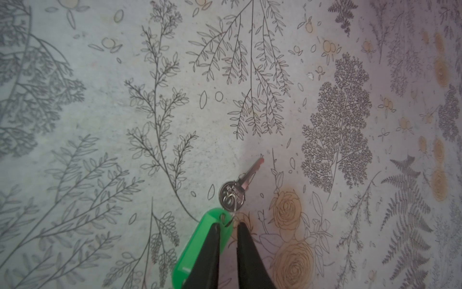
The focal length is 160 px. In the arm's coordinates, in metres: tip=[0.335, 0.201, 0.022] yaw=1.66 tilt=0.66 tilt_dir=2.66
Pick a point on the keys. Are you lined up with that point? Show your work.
Keys: at (231, 196)
Where the gripper would land if it went straight down: (222, 228)
Gap right in the picture ≈ 0.007 m
Gap up in the picture ≈ 0.016 m
Picture right, in the arm's axes = (cos(yaw), sin(yaw)) = (cos(1.66), sin(1.66)) = (-0.089, 0.996)
Picture up, in the arm's axes = (-sin(yaw), cos(yaw)) = (-0.996, -0.089)
Move = gap right * picture right + gap up * picture up = 0.007 * (-0.089, 0.996) + 0.016 * (-0.996, -0.089) = (-0.017, 0.006) m
Goal = tip + move = (0.335, 0.201) + (-0.017, 0.006) = (0.318, 0.207) m
Distance to move = sqrt((-0.017)^2 + 0.006^2) = 0.018 m
Lined up (within 0.02 m)? 0.018 < 0.02, so yes
